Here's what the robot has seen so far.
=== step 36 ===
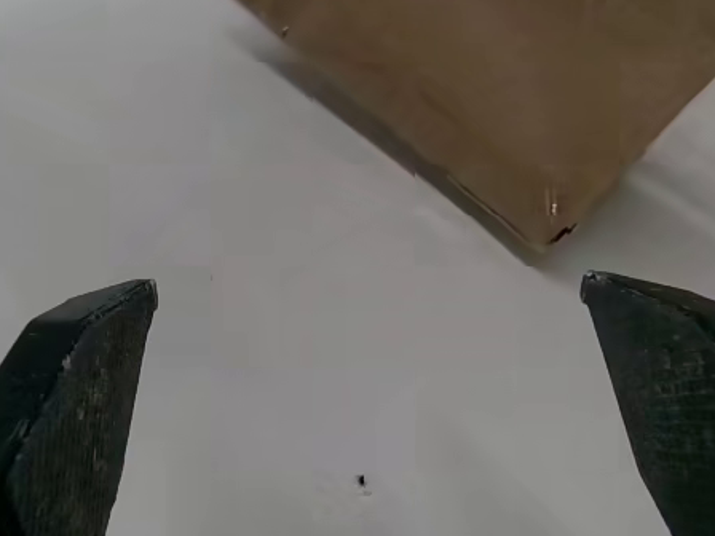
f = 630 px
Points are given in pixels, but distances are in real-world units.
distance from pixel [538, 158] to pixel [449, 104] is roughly 0.042 m
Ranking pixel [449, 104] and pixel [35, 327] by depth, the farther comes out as pixel [449, 104].
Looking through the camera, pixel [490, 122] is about 0.255 m away.
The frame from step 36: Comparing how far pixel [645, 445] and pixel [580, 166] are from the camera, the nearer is pixel [645, 445].
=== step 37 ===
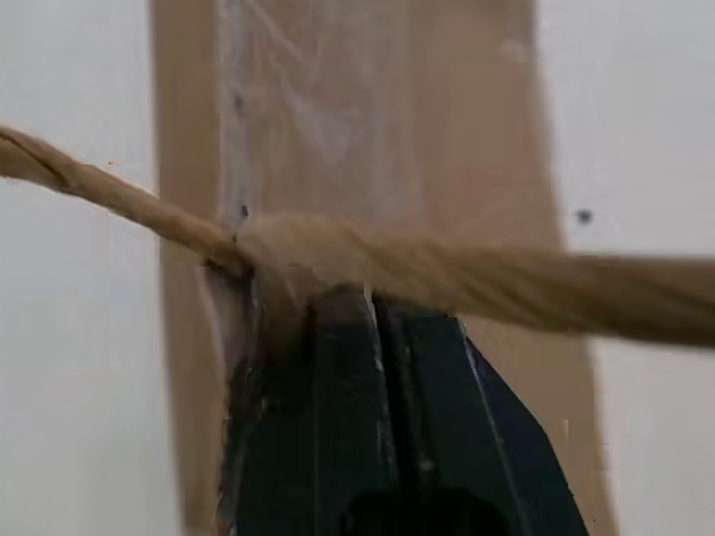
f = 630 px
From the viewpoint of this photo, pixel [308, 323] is 0.075 m away.
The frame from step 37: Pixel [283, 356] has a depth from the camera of 0.072 m.
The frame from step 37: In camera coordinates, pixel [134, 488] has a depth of 0.162 m.
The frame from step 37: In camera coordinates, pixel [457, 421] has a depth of 0.065 m.
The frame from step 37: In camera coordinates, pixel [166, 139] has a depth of 0.169 m.
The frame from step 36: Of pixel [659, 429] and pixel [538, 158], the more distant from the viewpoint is pixel [538, 158].
